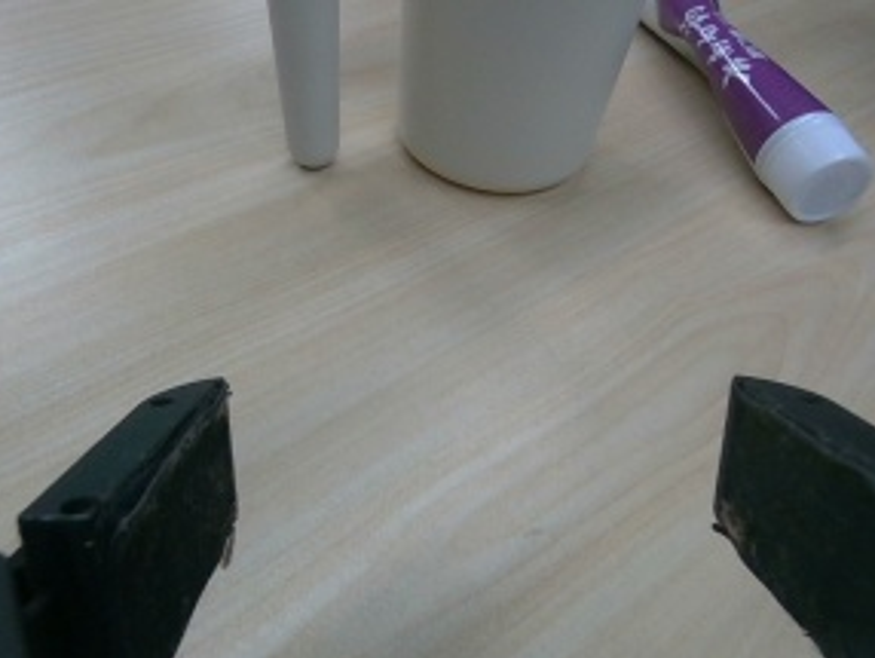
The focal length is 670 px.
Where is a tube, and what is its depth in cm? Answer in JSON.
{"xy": [763, 93], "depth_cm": 23.0}
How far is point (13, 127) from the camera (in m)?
0.222
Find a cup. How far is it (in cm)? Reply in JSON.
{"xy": [518, 84], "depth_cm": 19.1}
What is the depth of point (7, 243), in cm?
18.7
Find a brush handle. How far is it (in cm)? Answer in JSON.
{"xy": [307, 78], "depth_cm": 19.2}
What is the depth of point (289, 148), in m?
0.218
